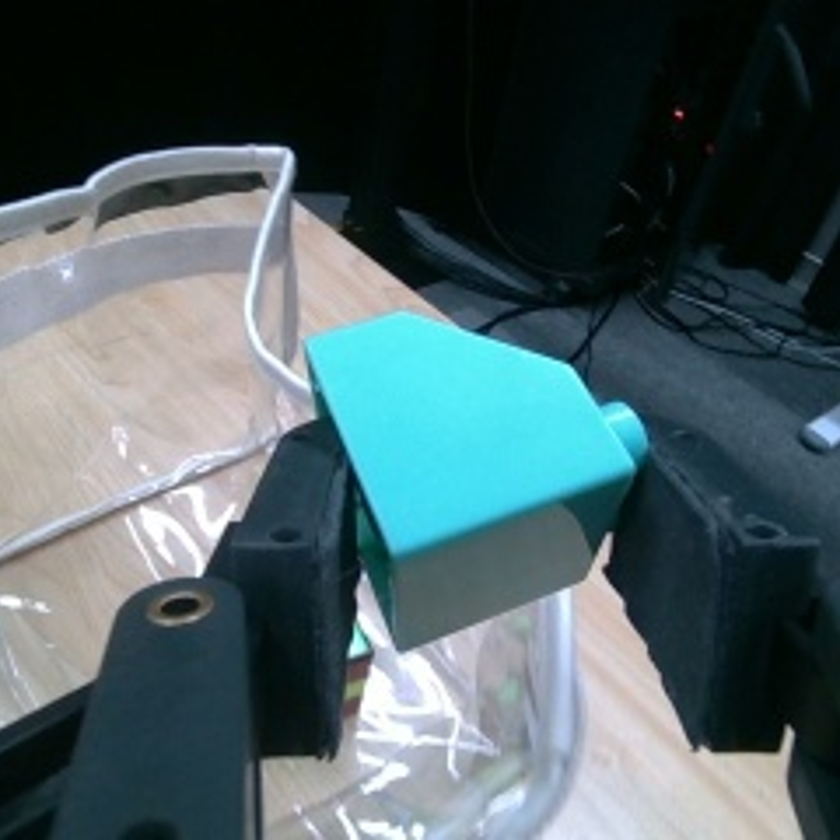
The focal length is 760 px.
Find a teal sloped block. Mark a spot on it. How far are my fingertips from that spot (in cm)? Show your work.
Where the fingertips would meet: at (482, 464), depth: about 11.2 cm
Teal sloped block: at (491, 456), depth: about 9.0 cm
Forward = object depth - fingertip depth = 9.0 - 11.2 = -2.2 cm
Right of the fingertips: about -0.1 cm
Down from the fingertips: about -0.2 cm
Distance = sqrt(forward^2 + right^2 + down^2) = sqrt((-2.2)^2 + (-0.1)^2 + (-0.2)^2) = 2.2 cm
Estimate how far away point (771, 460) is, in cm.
157.4
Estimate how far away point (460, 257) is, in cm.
187.8
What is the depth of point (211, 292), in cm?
58.0
